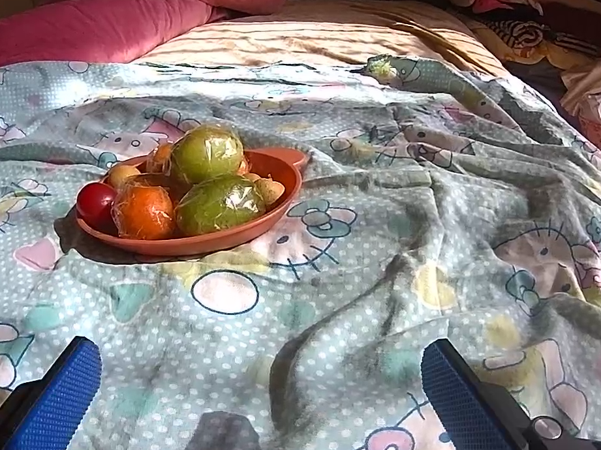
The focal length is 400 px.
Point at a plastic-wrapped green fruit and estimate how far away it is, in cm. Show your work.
Pixel: (219, 204)
Edge pixels: (176, 215), (258, 193)
Span in pixels = √((258 - 176)² + (215 - 193)²) = 85 px
Real span ≈ 4.9 cm
Depth = focal length · real span / span in pixels = 400 · 4.9 / 85 = 23.1 cm
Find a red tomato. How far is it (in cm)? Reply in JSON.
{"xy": [96, 198], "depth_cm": 24.5}
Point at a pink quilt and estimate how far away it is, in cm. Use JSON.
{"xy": [100, 30], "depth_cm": 62.5}
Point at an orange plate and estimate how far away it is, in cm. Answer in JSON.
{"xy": [277, 162], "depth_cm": 29.4}
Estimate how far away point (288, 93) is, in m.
0.475
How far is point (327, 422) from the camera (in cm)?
14.2
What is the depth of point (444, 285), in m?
0.207
